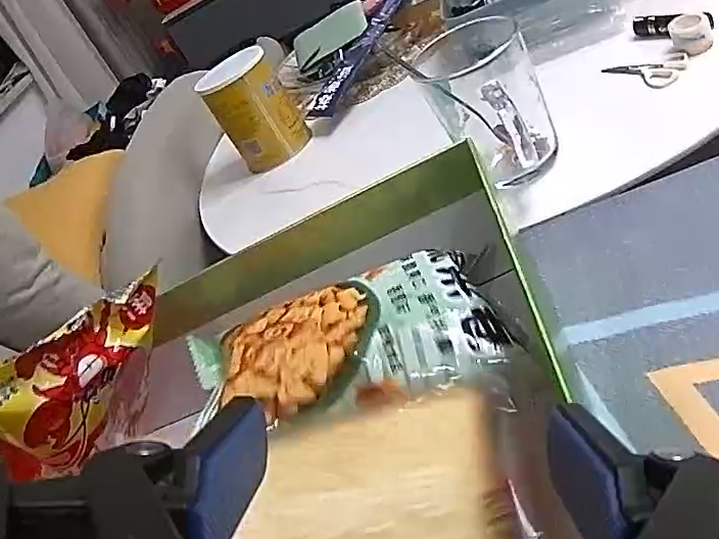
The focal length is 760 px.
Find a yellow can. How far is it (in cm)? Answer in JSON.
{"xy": [242, 91], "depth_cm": 76.4}
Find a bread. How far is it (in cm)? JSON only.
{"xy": [378, 516], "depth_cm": 19.1}
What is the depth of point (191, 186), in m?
0.846
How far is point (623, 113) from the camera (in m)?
0.566
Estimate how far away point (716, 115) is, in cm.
50.7
